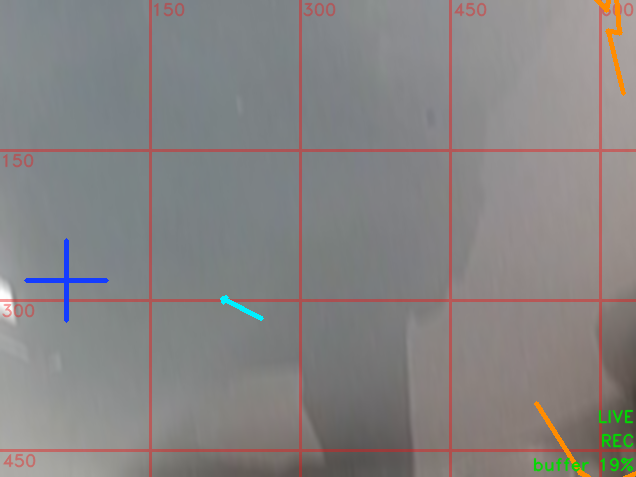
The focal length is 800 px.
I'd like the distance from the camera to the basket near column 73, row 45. The basket near column 73, row 45 lies at roughly 6.3 cm from the camera.
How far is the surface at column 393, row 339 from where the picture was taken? The distance between the camera and the surface at column 393, row 339 comes out to 8.2 cm.
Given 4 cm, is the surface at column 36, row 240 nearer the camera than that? Nope.
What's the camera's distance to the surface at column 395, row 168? Judging by eye, the surface at column 395, row 168 is 7.1 cm from the camera.
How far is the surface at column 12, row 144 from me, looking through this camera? Along the camera's viewing axis, the surface at column 12, row 144 is 6.7 cm out.
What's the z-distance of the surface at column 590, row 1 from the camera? The scene depth at the surface at column 590, row 1 is 6.5 cm.
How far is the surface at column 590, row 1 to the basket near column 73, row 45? Taking depth into account, the surface at column 590, row 1 and the basket near column 73, row 45 are 4.5 cm apart.
